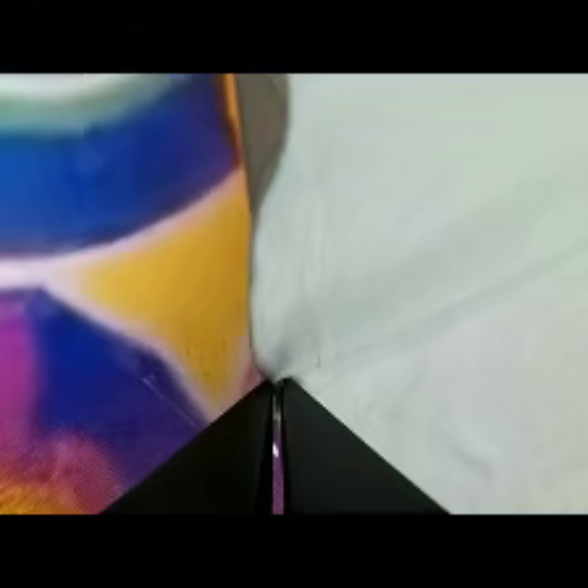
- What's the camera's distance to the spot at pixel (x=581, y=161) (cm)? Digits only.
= 24.4
